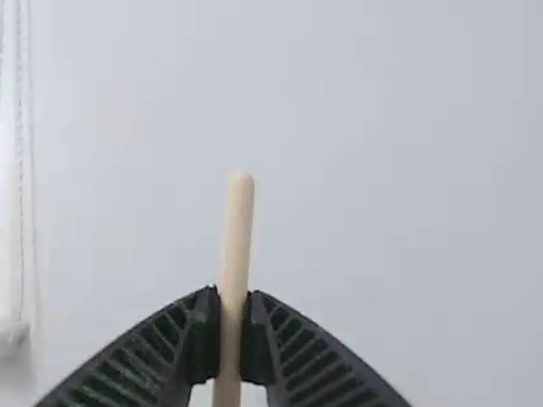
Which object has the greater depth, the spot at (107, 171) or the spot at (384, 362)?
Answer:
Of the spot at (107, 171) and the spot at (384, 362), the more remote from the camera is the spot at (107, 171).
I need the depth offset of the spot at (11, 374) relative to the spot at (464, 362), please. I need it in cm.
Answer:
In this image, the spot at (11, 374) is behind the spot at (464, 362) by roughly 21.7 cm.
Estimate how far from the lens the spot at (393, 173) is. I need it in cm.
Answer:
From where the picture was taken, the spot at (393, 173) is about 42.7 cm away.
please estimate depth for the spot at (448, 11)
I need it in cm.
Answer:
Relative to the camera, the spot at (448, 11) sits at a depth of 40.3 cm.
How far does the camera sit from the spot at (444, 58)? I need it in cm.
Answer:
Seen from the camera, the spot at (444, 58) lies at a depth of 40.5 cm.
